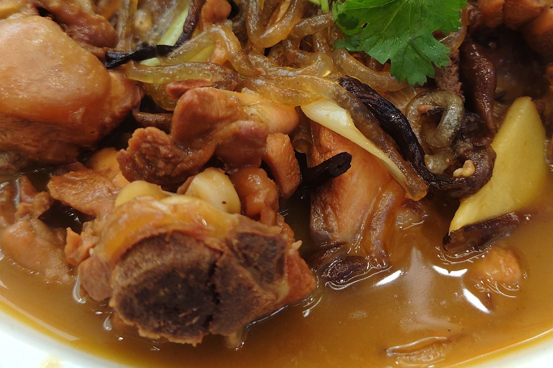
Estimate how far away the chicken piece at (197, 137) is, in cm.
17.6
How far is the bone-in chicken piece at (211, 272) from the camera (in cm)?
15.9
